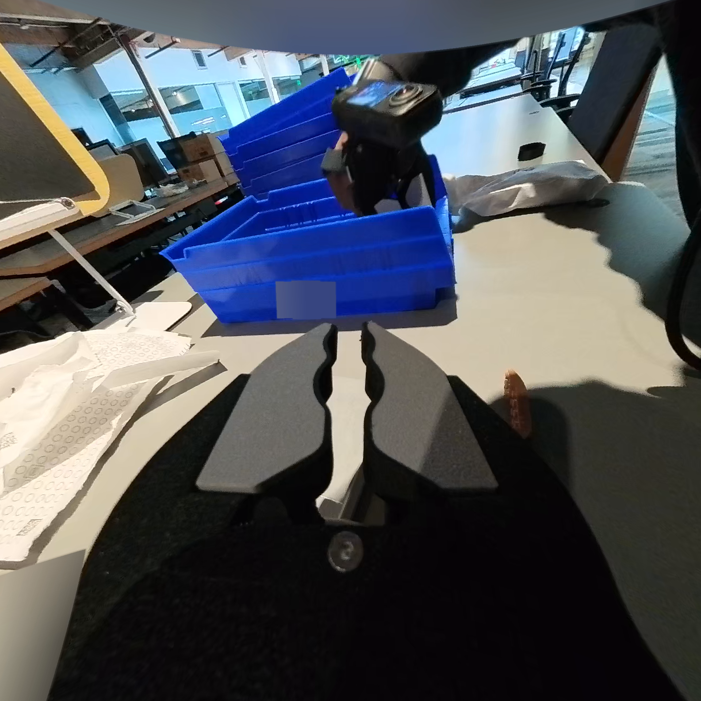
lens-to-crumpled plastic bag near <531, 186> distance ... 40.0 cm.
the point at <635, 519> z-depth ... 13.6 cm.
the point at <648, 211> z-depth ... 34.5 cm.
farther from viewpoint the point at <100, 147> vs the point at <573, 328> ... The point at <100, 147>.
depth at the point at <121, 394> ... 26.4 cm.
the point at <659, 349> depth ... 20.2 cm.
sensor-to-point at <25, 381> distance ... 25.5 cm.
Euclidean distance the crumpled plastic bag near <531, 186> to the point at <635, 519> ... 41.7 cm.
